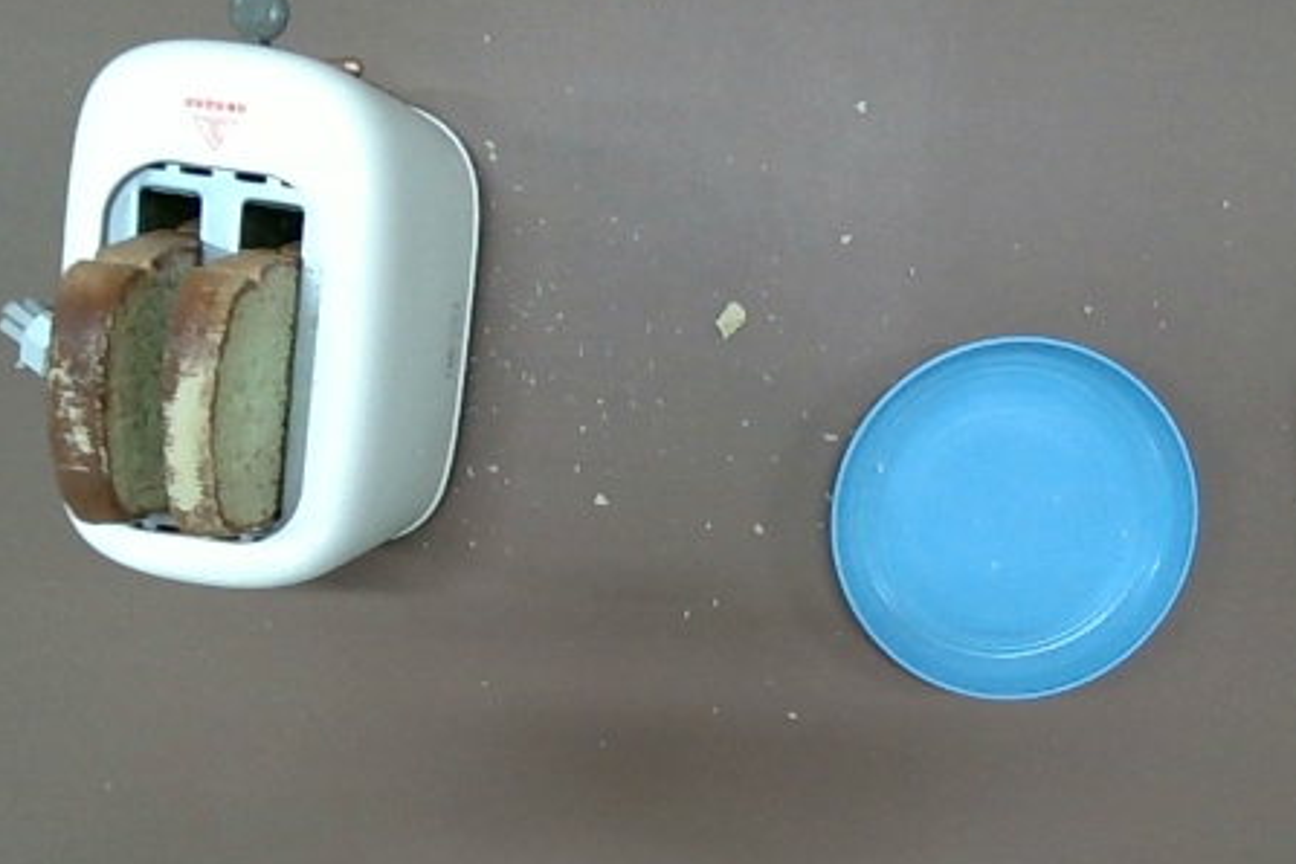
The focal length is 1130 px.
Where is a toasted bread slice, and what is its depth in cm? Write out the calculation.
Position in the image: (114, 305)
Edge pixels: (96, 521), (131, 239)
Size in the image = √((131 − 96)² + (521 − 239)²) = 284 px
Actual size ≈ 10.6 cm
Depth = focal length × actual size / size in the image = 1130 × 10.6 / 284 = 42.2 cm
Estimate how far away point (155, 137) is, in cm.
44.1
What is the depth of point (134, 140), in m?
0.44
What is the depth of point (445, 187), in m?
0.54
